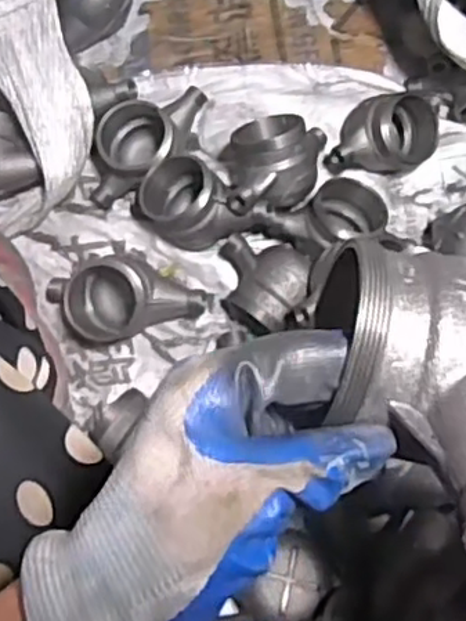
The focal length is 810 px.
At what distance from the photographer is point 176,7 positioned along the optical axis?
3.136 feet

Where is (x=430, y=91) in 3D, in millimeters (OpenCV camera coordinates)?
(234, -258, 921)

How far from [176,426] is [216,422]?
1.4 centimetres

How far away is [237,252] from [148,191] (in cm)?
11.0

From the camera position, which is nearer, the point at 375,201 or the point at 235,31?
the point at 375,201

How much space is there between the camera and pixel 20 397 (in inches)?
17.60

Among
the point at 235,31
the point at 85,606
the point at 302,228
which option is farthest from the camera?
the point at 235,31

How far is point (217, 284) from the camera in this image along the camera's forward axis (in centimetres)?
85.8

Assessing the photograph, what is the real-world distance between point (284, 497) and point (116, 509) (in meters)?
0.055

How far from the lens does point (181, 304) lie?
2.654 ft

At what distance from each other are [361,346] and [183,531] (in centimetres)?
8.5

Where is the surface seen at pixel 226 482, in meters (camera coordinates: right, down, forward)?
(-0.002, 0.054, 0.270)

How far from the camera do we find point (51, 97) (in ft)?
2.683

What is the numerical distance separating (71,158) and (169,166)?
104mm

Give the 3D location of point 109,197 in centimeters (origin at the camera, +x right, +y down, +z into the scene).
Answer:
(-13.2, -12.3, 87.0)

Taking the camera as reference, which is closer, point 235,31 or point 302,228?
point 302,228

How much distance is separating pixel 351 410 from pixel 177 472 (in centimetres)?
6.5

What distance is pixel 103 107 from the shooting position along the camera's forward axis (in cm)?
84.5

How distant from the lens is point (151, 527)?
0.268m

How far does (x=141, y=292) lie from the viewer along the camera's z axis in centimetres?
79.4

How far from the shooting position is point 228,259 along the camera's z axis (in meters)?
0.840

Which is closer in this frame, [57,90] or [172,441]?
[172,441]

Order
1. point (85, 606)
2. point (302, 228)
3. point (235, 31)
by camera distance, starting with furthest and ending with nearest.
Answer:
point (235, 31) > point (302, 228) > point (85, 606)
